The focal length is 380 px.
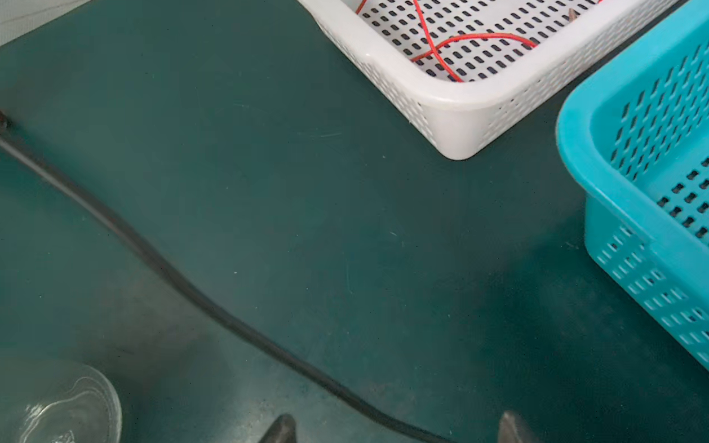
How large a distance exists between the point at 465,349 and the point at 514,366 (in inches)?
1.11

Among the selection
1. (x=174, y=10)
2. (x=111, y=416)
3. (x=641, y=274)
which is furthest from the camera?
(x=174, y=10)

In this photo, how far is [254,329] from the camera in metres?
0.247

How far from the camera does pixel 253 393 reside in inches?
9.18

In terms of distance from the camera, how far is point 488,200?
0.255 metres

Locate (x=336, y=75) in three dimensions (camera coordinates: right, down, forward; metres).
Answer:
(-0.014, -0.120, 0.336)

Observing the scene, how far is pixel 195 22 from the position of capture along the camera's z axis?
406 millimetres

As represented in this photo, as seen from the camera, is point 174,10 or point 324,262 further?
point 174,10

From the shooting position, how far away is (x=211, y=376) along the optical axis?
9.57 inches

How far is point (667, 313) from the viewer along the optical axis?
0.176m

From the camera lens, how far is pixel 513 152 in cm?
26.7

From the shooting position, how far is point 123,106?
36.8 cm

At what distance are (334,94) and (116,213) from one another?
0.192 meters

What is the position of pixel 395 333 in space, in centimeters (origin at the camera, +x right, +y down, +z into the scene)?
(2.6, 6.4, 23.0)

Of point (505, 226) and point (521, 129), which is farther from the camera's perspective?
point (521, 129)

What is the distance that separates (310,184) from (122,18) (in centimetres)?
30.9

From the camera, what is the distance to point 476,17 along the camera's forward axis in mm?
325

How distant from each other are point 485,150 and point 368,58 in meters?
0.126

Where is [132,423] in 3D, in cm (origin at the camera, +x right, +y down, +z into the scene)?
(-12.9, 11.2, 24.1)

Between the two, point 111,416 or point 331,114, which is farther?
point 331,114

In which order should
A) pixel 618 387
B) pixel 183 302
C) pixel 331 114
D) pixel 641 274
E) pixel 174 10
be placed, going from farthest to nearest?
pixel 174 10
pixel 331 114
pixel 183 302
pixel 618 387
pixel 641 274

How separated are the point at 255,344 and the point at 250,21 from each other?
0.300 metres

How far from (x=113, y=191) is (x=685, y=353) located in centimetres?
40.5
